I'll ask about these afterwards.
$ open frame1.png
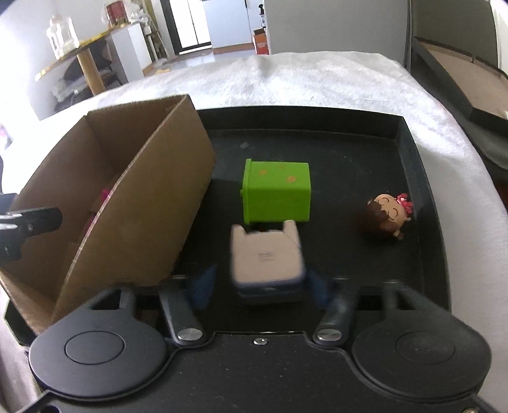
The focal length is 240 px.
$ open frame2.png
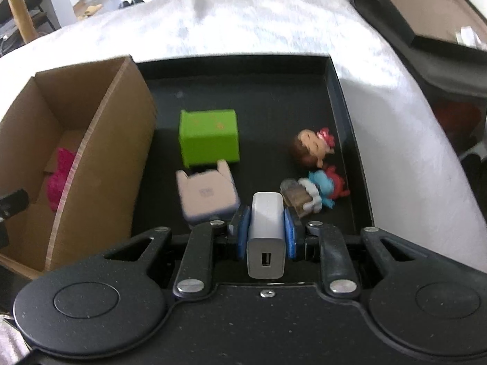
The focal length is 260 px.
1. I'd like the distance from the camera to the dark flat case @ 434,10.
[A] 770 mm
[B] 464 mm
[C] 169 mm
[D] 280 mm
[B]
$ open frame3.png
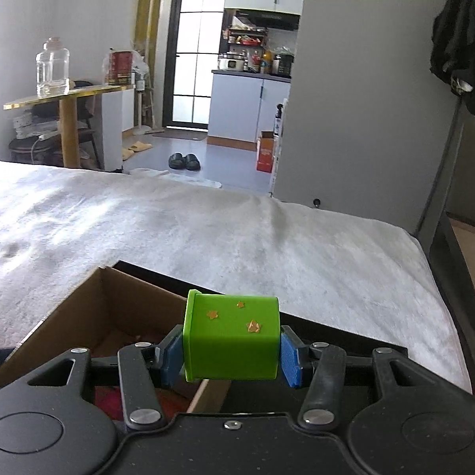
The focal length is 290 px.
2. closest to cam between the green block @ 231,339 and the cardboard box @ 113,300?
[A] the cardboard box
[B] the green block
[B]
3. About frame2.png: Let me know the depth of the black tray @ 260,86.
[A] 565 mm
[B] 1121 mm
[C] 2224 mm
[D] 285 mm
[D]
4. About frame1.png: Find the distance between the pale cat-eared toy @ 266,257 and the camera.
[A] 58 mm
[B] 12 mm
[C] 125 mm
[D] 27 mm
[C]
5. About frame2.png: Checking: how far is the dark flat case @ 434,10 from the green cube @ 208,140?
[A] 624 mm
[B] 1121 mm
[A]
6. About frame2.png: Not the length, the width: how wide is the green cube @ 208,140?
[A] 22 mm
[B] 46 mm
[B]
